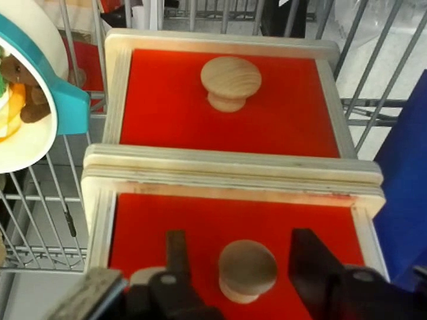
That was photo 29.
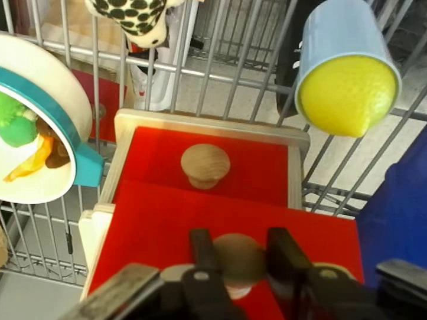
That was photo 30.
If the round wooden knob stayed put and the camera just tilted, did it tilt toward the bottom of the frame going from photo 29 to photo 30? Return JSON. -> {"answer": "no"}
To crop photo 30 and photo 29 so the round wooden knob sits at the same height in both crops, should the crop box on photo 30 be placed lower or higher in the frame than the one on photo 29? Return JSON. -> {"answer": "lower"}
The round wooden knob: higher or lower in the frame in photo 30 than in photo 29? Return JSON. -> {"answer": "lower"}
